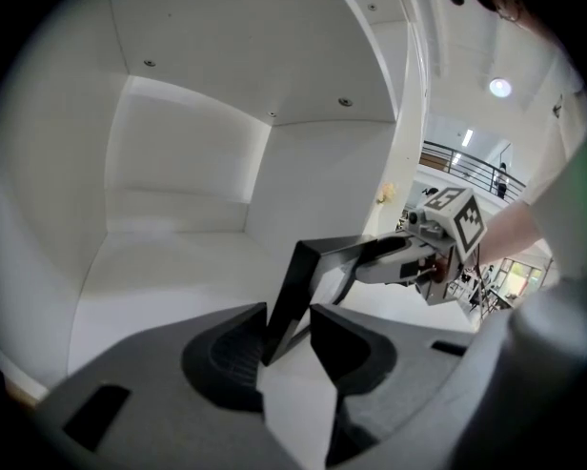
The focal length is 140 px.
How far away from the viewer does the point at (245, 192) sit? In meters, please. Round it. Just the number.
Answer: 0.30
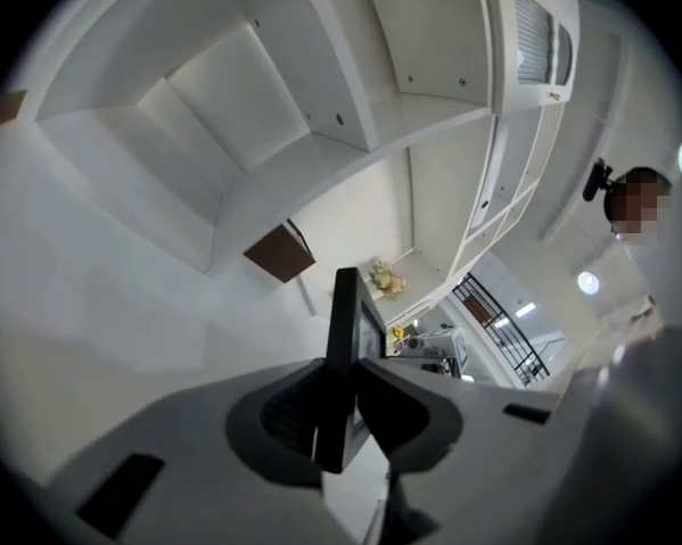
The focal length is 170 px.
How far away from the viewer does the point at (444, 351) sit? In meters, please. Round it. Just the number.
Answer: 0.22
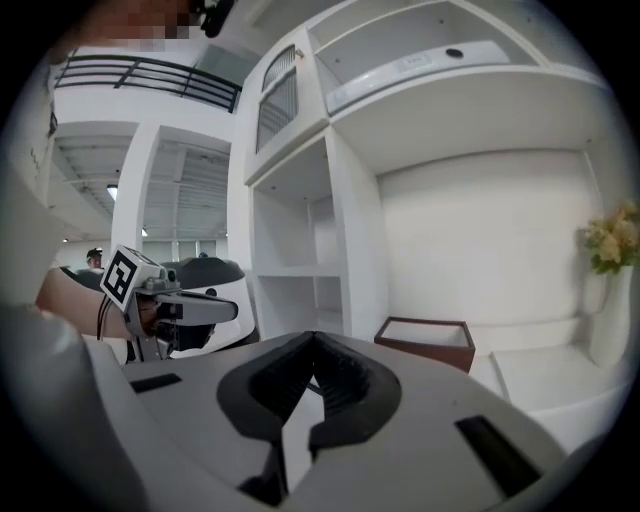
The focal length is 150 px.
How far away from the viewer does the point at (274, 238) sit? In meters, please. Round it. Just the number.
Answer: 0.43
